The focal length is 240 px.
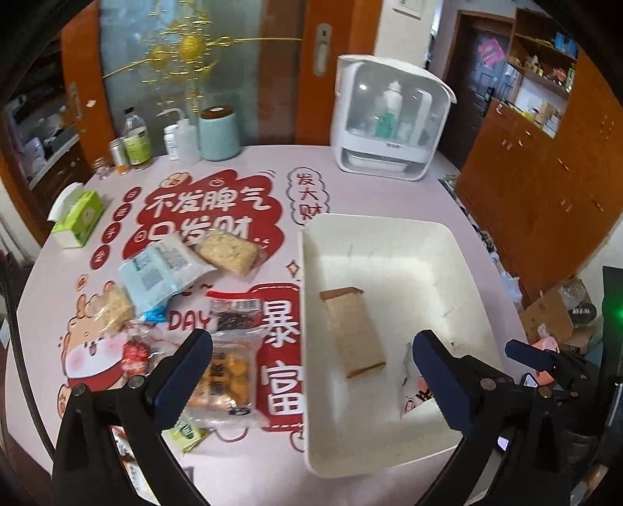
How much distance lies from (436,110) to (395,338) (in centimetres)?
50.7

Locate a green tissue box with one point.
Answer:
[78,219]

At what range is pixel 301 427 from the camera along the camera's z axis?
23.6 centimetres

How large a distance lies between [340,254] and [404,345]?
0.577ft

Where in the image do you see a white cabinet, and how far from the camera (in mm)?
[389, 120], 469 mm

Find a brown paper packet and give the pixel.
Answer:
(354,329)

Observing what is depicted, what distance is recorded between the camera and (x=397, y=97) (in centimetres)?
42.8

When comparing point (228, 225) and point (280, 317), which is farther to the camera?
point (228, 225)

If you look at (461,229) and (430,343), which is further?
(461,229)

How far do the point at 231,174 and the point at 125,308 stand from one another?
1.264 feet

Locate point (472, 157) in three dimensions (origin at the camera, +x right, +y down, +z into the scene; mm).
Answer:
(1450, -945, 1619)

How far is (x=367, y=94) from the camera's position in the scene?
1.367 feet

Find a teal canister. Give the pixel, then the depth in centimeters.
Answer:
[218,132], 49.6 centimeters

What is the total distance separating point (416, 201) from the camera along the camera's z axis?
525 millimetres

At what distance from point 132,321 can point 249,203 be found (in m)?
0.312

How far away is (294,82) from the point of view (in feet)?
1.706

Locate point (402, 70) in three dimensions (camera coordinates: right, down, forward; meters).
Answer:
(0.199, -0.415, 0.359)

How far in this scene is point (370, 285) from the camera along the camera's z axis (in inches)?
14.42

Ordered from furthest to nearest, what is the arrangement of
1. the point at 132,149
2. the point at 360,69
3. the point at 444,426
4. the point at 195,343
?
1. the point at 132,149
2. the point at 360,69
3. the point at 444,426
4. the point at 195,343

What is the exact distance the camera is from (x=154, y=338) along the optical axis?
0.277m

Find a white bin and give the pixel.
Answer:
(309, 311)

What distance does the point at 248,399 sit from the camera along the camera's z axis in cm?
22.2
